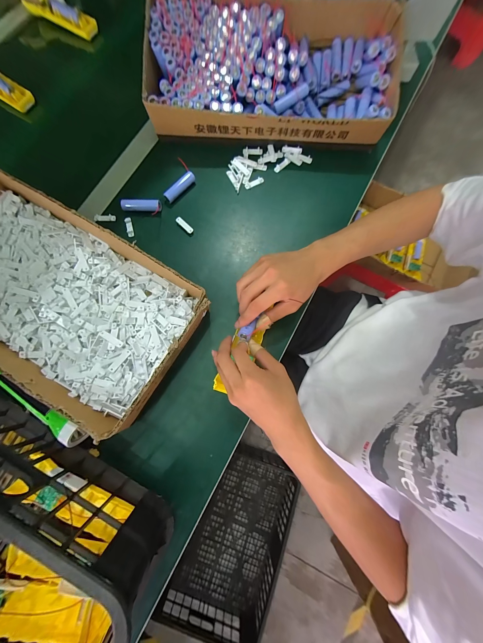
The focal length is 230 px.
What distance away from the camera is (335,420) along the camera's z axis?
0.35 m

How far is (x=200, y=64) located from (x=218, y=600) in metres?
1.61

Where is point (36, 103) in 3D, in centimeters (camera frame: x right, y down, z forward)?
(-41.9, -44.5, 47.1)

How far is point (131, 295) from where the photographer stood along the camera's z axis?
369 mm

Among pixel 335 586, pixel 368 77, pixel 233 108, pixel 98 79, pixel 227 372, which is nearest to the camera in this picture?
pixel 227 372

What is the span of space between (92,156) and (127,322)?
1.611ft

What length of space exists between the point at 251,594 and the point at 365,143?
148.9 cm

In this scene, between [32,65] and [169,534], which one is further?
[32,65]

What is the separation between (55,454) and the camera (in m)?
0.30

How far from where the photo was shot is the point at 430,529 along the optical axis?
0.25 meters

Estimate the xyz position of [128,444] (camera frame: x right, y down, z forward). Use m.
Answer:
(-0.165, 0.179, 0.337)

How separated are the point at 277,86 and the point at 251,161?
0.14 metres

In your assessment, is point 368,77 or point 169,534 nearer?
point 169,534

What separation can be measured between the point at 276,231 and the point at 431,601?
48.6 centimetres

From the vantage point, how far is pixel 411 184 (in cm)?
132.8

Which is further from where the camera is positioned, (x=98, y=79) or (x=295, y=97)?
(x=98, y=79)

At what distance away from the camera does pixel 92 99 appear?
51.7 cm

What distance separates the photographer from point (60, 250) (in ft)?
1.18

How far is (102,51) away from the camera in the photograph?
1.644ft

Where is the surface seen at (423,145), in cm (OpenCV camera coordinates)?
(105.5, -102.0, 133.4)

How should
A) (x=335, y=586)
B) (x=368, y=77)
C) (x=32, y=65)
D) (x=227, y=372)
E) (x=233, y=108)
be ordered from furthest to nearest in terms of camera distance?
(x=335, y=586)
(x=32, y=65)
(x=368, y=77)
(x=233, y=108)
(x=227, y=372)

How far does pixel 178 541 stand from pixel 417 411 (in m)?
0.34

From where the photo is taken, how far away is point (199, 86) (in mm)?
380
